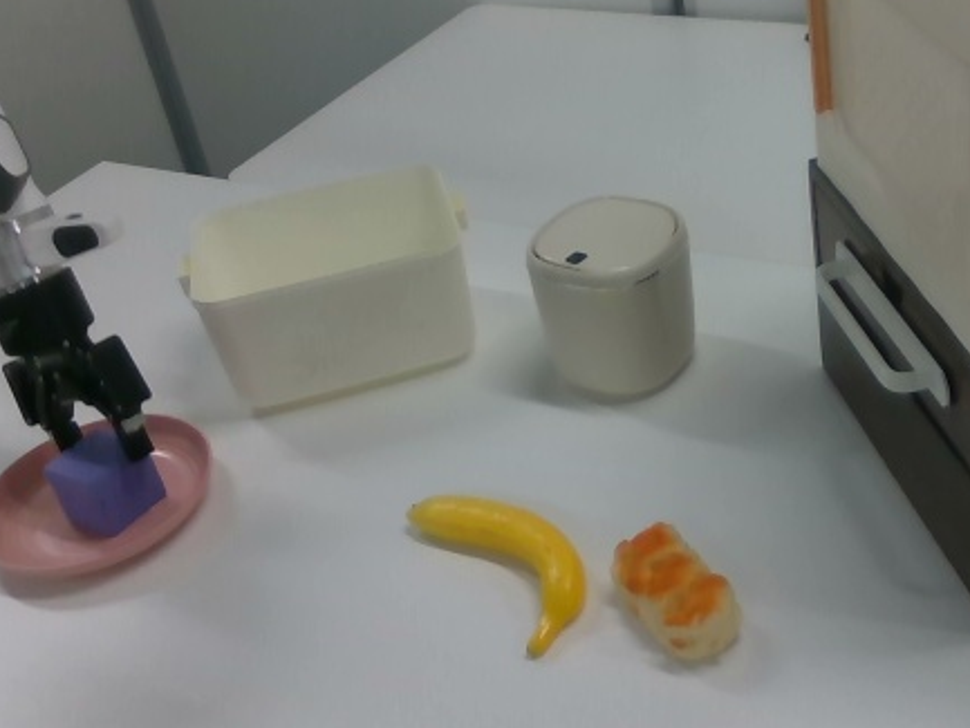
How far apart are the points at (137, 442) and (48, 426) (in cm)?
10.8
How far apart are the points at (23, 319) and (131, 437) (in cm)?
12.7
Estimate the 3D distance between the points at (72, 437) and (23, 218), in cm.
21.0
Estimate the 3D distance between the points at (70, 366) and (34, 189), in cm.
14.6
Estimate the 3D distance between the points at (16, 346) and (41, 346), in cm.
2.0
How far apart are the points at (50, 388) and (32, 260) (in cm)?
12.4
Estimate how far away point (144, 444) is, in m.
1.12
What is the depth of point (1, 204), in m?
1.01
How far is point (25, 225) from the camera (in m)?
1.08
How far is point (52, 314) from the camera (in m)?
1.09
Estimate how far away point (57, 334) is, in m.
1.10
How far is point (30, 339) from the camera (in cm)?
109.1
